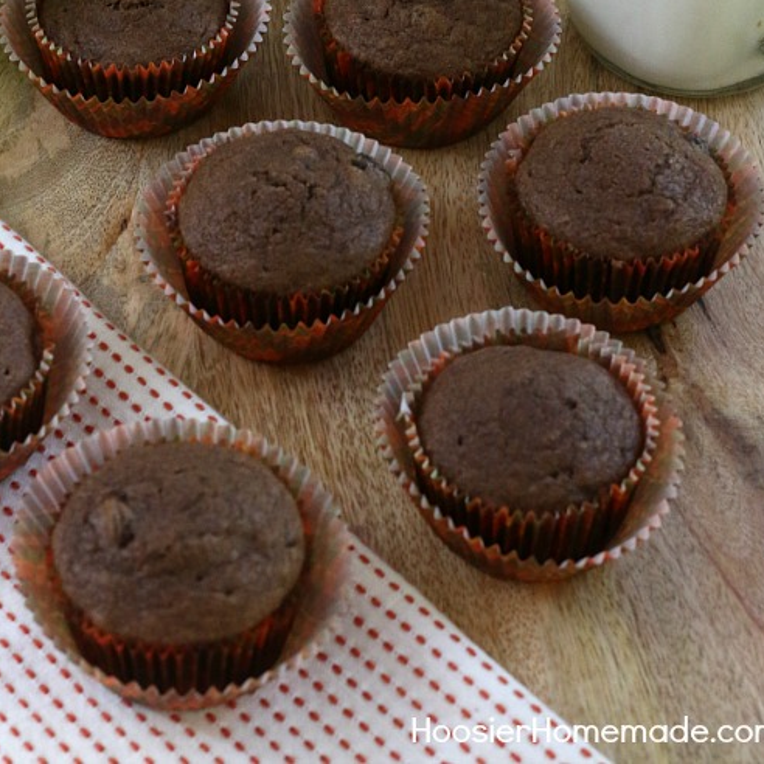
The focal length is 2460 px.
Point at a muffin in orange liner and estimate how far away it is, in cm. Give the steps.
Position in the image: (182, 660)
Edge pixels: (11, 545), (340, 604)
Size in the image = √((340 − 11)² + (604 − 545)²) = 334 px
Real size ≈ 7.7 cm
Depth = focal length × real size / size in the image = 2460 × 7.7 / 334 = 56.7 cm
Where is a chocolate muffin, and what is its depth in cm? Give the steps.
Position in the image: (180, 562)
Edge pixels: (106, 463), (261, 671)
Size in the image = √((261 − 106)² + (671 − 463)²) = 259 px
Real size ≈ 5.9 cm
Depth = focal length × real size / size in the image = 2460 × 5.9 / 259 = 56.0 cm
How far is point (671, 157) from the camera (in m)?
0.640
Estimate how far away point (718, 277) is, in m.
0.632
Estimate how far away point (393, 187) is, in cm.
64.8
